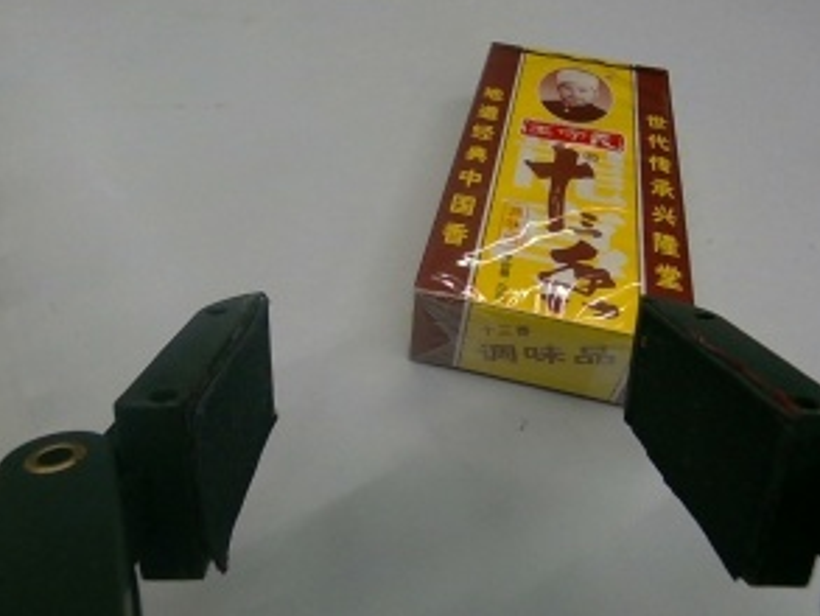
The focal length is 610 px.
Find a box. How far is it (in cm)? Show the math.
Pixel: (558, 239)
Edges: (442, 195), (686, 246)
Size in the image = sqrt((686 - 442)**2 + (246 - 195)**2) = 249 px
Actual size ~ 5.7 cm
Depth = focal length * actual size / size in the image = 610 * 5.7 / 249 = 14.0 cm
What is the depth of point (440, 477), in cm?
12.5
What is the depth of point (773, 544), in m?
0.069
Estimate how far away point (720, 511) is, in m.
0.076
